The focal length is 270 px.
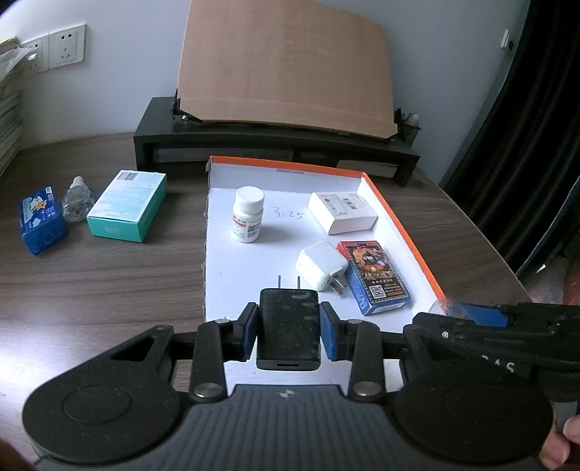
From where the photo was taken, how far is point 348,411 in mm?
52

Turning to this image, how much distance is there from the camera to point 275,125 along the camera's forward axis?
37.8cm

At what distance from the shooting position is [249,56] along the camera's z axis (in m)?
0.345

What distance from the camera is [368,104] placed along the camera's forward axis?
0.440m

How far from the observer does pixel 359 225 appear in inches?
14.22

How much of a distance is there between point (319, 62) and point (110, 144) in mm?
419

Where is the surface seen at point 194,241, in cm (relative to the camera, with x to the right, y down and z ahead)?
(-10.9, -0.6, 29.4)

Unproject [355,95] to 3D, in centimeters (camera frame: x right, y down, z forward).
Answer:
(11.7, -27.6, 42.6)

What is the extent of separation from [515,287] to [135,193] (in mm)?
645

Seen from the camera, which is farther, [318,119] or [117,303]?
[318,119]

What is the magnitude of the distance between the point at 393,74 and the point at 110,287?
724mm

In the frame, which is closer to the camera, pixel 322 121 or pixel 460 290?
pixel 460 290

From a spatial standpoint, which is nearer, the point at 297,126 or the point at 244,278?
the point at 244,278

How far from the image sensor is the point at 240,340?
0.340 ft

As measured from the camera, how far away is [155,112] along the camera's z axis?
35.9 cm

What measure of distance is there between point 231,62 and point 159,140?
168mm

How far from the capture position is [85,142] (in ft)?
1.331

